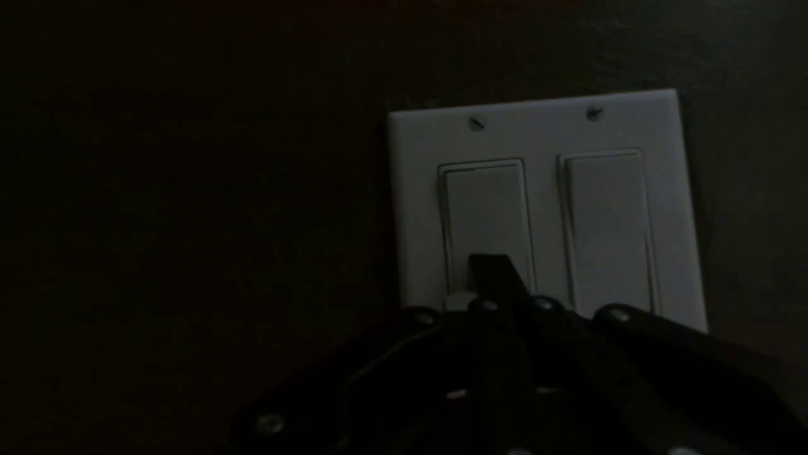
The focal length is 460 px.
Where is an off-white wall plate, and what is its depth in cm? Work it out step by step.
Position in the image: (416, 208)
Edge pixels: (397, 234), (692, 209)
Size in the image = √((692 - 397)² + (234 - 209)²) = 296 px
Real size ≈ 11.2 cm
Distance from the camera = focal length · real size / size in the image = 460 · 11.2 / 296 = 17.4 cm
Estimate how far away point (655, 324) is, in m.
0.115
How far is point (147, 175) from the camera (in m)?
0.172
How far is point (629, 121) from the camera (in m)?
0.176
